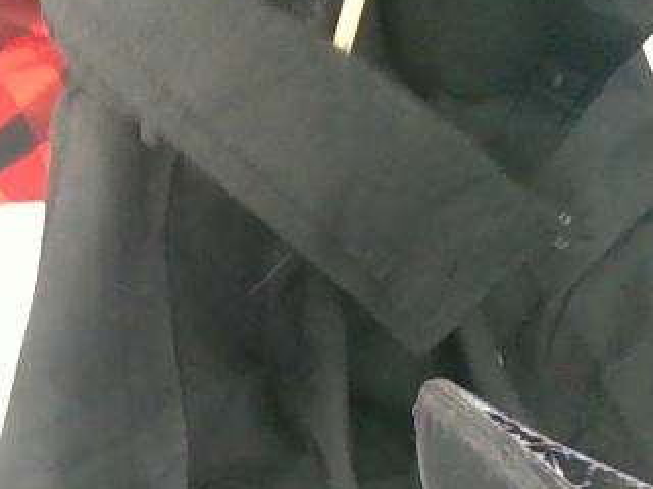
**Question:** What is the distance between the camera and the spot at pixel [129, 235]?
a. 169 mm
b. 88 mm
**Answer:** a

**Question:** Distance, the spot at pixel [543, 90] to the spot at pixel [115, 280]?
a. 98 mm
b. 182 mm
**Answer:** b

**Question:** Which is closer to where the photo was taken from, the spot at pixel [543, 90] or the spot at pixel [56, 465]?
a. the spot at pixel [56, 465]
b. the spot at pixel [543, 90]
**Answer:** a

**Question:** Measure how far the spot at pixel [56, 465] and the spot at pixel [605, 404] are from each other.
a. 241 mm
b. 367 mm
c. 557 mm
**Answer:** a

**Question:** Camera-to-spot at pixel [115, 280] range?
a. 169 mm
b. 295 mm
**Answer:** a

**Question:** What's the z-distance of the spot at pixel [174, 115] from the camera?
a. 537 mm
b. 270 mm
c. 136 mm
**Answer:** c

